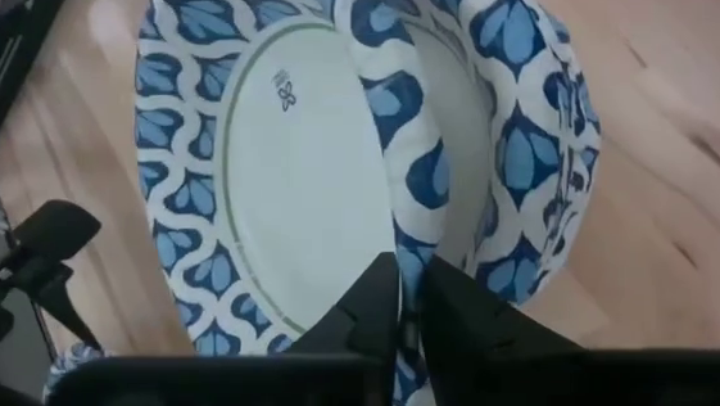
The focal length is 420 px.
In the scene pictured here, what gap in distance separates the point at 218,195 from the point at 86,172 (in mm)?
312

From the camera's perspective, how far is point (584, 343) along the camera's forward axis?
0.206 metres

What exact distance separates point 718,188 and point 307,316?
0.187m

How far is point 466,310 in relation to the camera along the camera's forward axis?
2.85 inches

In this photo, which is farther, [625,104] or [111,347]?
[111,347]

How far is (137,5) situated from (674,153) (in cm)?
42.5

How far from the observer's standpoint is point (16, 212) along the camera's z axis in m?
0.508

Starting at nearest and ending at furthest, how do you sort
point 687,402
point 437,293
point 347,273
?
point 687,402, point 437,293, point 347,273

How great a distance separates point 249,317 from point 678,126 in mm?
210

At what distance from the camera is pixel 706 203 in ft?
0.590

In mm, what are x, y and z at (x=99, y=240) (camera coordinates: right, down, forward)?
(-262, 38, 419)

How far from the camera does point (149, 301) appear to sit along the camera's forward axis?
1.248 ft

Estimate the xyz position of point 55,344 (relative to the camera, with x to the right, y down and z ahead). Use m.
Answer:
(-0.342, 0.159, 0.469)

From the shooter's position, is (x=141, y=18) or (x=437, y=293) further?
(x=141, y=18)

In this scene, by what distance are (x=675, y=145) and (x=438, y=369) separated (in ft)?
0.556

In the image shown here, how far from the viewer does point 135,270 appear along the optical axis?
0.390 m

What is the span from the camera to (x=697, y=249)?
18.2cm

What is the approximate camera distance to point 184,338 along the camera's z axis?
1.171 ft

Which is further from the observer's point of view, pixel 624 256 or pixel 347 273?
pixel 624 256

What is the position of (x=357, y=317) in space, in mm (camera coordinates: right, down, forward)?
(0, 19, 69)

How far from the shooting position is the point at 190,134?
19.4cm

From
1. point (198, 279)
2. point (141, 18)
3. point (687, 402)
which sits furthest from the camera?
point (141, 18)

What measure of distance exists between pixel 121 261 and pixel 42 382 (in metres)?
0.214
